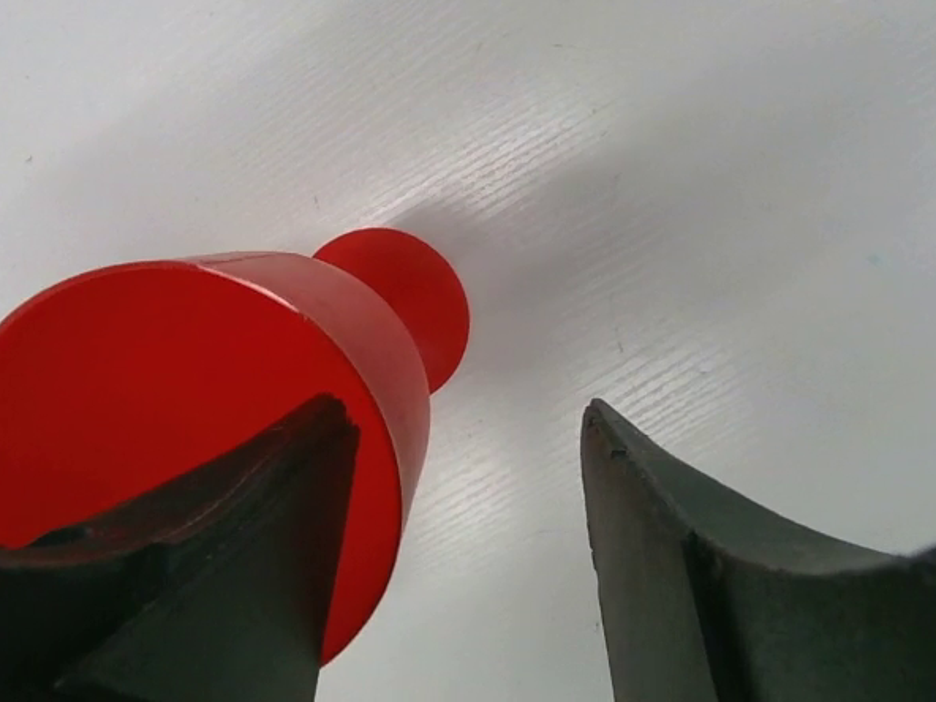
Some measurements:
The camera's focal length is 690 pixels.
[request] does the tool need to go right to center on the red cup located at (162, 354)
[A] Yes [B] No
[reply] B
